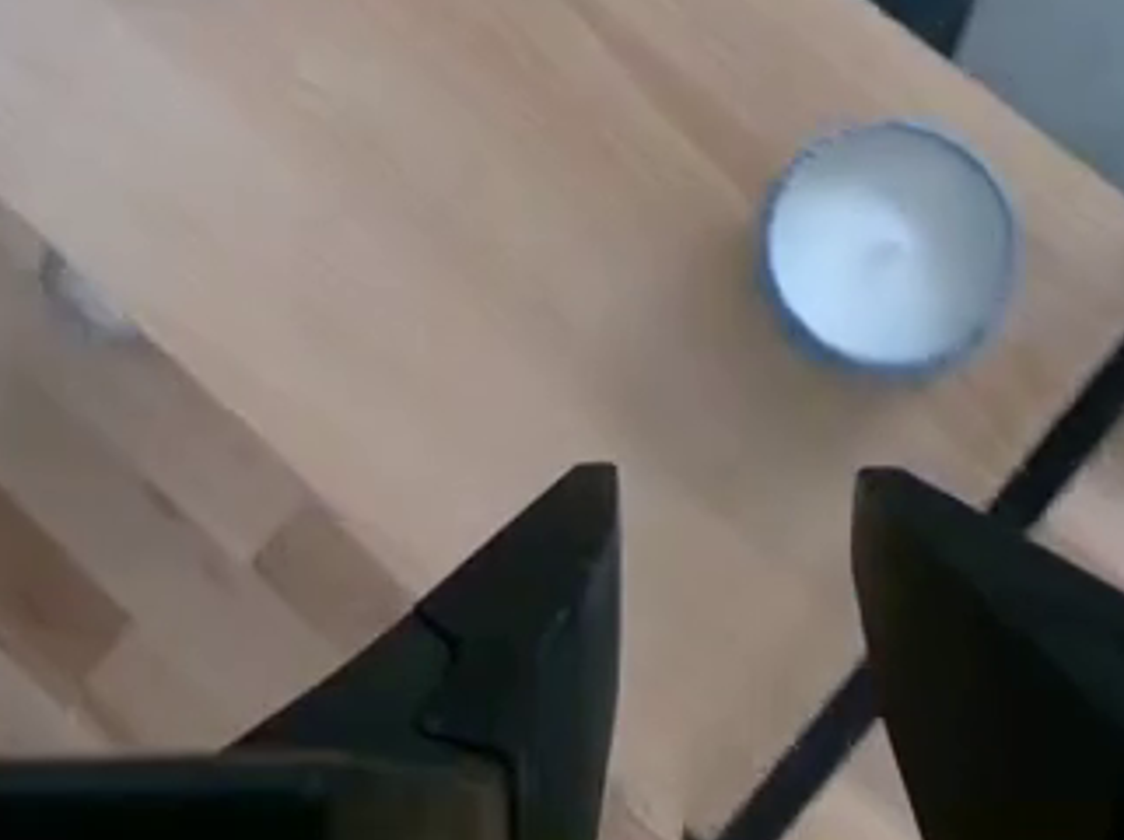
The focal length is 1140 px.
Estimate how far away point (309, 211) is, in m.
0.31
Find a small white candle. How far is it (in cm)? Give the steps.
Pixel: (887, 239)
Edge pixels: (765, 248), (1017, 248)
Apparent span = 1017 - 765 = 252 px
Physical span: about 5.9 cm
Distance from the camera = focal length * physical span / apparent span = 1140 * 5.9 / 252 = 26.7 cm
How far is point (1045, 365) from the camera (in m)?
0.29
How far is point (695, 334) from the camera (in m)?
0.30
